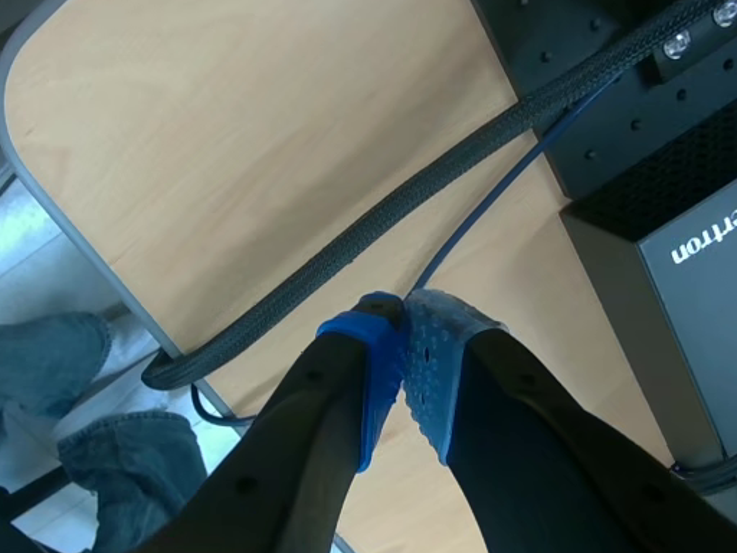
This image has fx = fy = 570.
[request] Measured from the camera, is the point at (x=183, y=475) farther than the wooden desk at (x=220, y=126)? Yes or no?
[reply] Yes.
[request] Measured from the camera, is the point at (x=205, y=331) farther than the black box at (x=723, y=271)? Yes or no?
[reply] Yes.
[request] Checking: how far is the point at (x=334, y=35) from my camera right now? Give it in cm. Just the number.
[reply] 28
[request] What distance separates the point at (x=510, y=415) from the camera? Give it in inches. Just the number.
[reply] 3
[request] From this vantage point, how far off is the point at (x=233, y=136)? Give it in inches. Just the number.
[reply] 11
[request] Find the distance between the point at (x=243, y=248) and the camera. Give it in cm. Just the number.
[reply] 30
